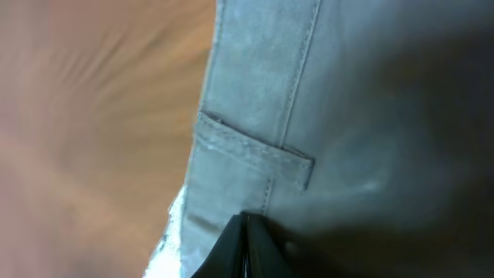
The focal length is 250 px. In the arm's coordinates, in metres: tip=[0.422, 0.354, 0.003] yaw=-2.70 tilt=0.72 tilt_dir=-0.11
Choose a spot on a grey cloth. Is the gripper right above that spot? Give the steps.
Grey cloth: at (343, 147)
Going straight down, the gripper lands at: (258, 221)
Offset right in the picture ≈ 0.032 m
Offset up in the picture ≈ 0.033 m
Picture right, in the arm's axes = (cos(yaw), sin(yaw)) = (cos(-2.70), sin(-2.70)) = (-0.904, -0.427)
Picture up, in the arm's axes = (-sin(yaw), cos(yaw)) = (0.427, -0.904)
Move = offset right · picture right + offset up · picture up = 0.032 · (-0.904, -0.427) + 0.033 · (0.427, -0.904) = (-0.015, -0.043) m
New position = tip + move = (0.422, 0.354) + (-0.015, -0.043) = (0.407, 0.311) m
Length of the move = √((-0.015)² + (-0.043)²) = 0.046 m
Lined up (within 0.02 m)? 0.046 ≥ 0.02, so no
